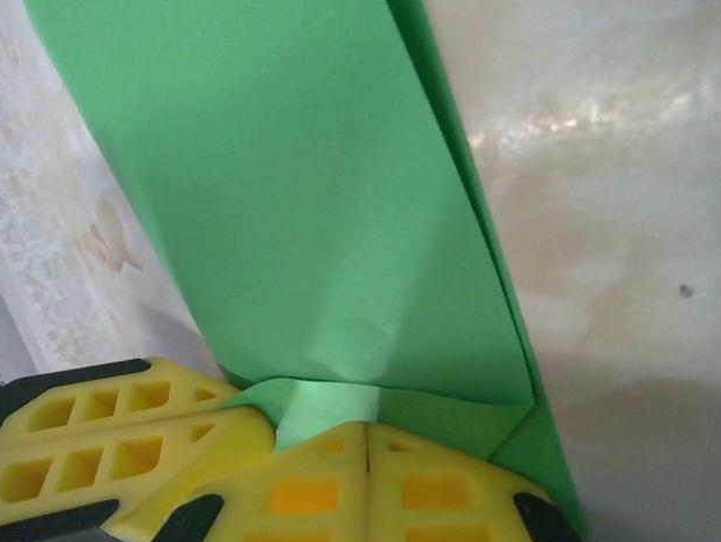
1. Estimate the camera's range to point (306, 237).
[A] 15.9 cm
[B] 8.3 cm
B
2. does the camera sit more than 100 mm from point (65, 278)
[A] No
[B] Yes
B
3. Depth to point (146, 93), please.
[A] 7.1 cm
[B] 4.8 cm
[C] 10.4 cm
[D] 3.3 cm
C
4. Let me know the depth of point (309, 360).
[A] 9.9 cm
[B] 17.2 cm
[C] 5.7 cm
A
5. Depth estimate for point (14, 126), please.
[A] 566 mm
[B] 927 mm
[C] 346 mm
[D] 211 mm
D
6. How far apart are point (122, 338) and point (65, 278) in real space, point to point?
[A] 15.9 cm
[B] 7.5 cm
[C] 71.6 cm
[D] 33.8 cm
B
